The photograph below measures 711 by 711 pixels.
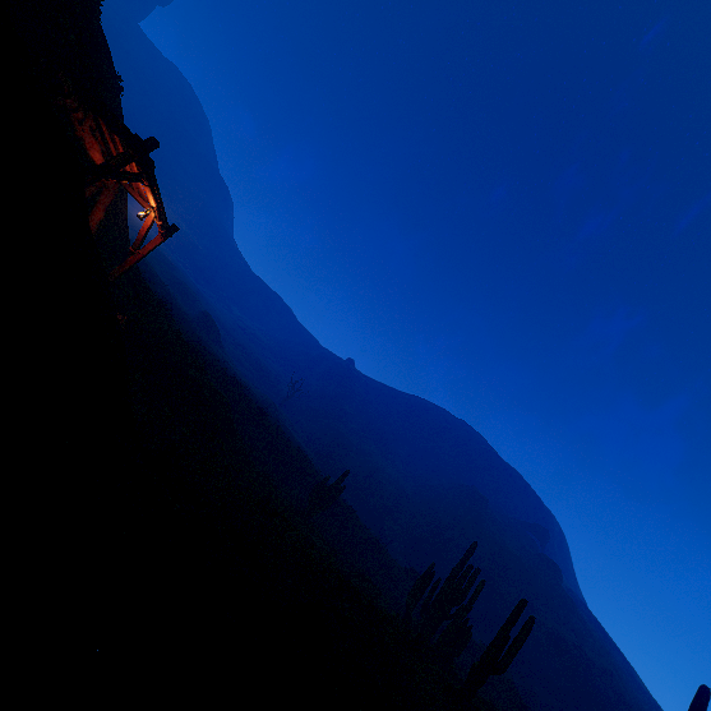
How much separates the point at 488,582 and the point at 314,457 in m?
27.4

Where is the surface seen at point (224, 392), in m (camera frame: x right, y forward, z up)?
(-9.12, 28.55, -2.67)

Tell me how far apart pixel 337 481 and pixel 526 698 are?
26.7 meters

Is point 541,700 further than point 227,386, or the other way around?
point 541,700

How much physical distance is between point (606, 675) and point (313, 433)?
156 feet

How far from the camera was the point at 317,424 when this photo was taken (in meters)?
69.2

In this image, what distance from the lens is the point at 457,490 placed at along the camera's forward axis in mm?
70341

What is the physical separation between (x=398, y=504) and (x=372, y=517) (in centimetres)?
878

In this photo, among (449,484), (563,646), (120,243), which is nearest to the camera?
(120,243)

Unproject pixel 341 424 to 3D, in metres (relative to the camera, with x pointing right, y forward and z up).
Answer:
(-2.56, 74.44, -12.89)

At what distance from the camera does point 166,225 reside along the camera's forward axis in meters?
14.7

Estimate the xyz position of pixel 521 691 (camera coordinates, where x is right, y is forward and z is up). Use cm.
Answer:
(1387, 3245, -2818)

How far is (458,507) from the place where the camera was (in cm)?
6324

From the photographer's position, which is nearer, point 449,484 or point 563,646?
point 563,646

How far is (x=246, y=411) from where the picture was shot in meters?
31.2

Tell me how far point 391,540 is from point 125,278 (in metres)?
42.5

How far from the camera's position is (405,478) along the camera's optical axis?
72.6 meters

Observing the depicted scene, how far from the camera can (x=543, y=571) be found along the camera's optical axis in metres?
57.8

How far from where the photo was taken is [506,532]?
64817 mm

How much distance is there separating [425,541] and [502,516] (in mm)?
26506

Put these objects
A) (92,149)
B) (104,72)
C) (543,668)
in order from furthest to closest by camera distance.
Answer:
(543,668), (104,72), (92,149)

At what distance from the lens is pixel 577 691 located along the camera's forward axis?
124ft

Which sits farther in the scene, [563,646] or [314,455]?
[314,455]
